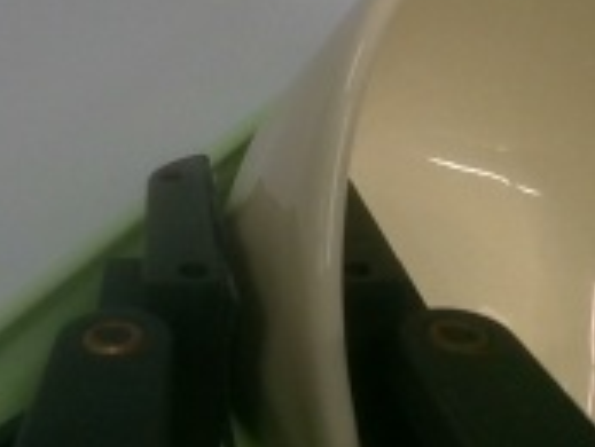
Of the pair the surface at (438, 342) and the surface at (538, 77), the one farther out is the surface at (538, 77).
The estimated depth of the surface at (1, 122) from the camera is 4.6 inches.
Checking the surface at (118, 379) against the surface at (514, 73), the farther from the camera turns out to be the surface at (514, 73).
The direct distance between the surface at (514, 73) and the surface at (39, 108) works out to 3.3 inches.
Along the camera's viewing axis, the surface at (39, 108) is 4.7 inches out.
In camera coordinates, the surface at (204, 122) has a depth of 5.4 inches.
